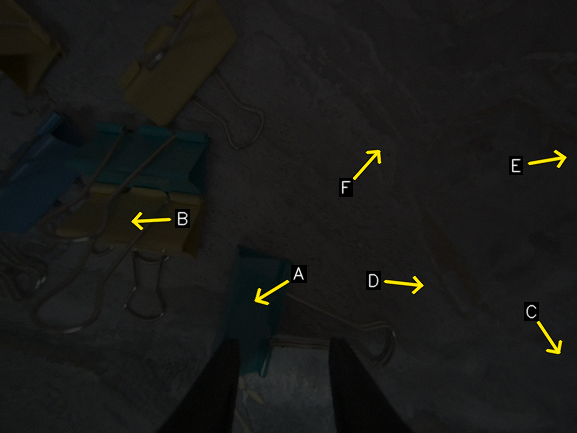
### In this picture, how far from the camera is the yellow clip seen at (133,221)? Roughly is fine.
10 centimeters

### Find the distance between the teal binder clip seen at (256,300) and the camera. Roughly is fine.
10 centimeters

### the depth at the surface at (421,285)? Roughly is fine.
11 centimeters

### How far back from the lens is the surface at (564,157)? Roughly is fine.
11 centimeters

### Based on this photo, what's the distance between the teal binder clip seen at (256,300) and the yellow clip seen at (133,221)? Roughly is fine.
6 centimeters

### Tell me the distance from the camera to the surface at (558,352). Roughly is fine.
11 centimeters

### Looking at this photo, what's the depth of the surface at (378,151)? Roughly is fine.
11 centimeters

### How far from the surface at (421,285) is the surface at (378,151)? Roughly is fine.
6 centimeters

